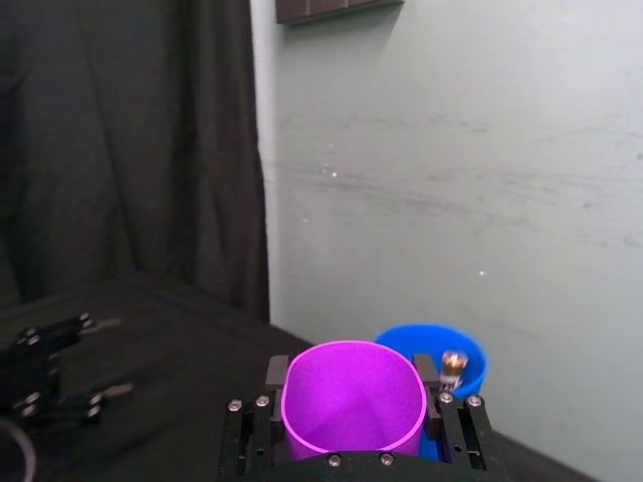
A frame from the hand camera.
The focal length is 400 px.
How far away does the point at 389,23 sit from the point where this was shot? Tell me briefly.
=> 669 millimetres.
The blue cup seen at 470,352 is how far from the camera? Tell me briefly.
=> It's roughly 228 millimetres from the lens.
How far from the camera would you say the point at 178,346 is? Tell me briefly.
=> I'd estimate 559 millimetres.
